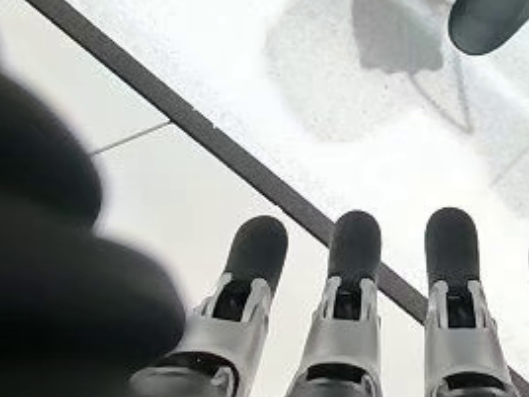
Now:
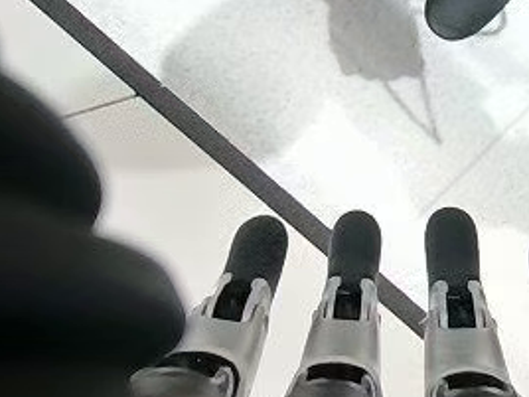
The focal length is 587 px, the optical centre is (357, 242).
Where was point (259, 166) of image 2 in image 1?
[288, 184]
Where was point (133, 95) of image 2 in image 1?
[166, 122]
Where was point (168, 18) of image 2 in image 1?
[198, 44]
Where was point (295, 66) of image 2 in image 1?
[321, 85]
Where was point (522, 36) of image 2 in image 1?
out of view
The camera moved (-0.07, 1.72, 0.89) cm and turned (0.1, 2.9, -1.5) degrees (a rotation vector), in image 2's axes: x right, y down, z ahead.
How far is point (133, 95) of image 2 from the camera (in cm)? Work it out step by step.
Same point in image 1: (166, 122)
Lens distortion: small
With the camera's turn undone = (166, 122) rotated by (-0.1, -2.9, 1.5) degrees = (136, 115)
Shift in y = 115 - 95 = 20 px
Pixels from centre = 115 - 242 = -127 px
Depth = (focal length * move down - pixels from centre * move ahead) / shift = (587 * 1.72 - (-127) * 0.89) / 20 = (1009.64 - (-113.03)) / 20 = 1122.67 / 20 = 56.1 cm
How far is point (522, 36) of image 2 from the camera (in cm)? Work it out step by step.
Same point in image 1: out of view, so can't triangulate
Depth by eye: about 57.5 cm
